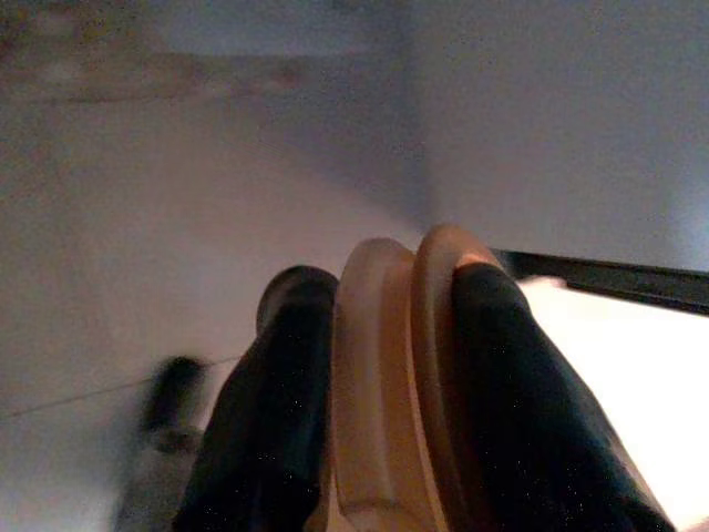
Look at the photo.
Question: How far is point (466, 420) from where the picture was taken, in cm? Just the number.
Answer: 6.5

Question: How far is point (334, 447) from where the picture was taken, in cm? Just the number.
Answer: 6.8

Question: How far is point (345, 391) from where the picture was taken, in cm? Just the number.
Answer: 7.2

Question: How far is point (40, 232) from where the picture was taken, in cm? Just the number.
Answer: 52.8

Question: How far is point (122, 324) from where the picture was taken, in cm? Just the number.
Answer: 57.1

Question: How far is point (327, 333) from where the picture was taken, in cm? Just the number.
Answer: 7.6

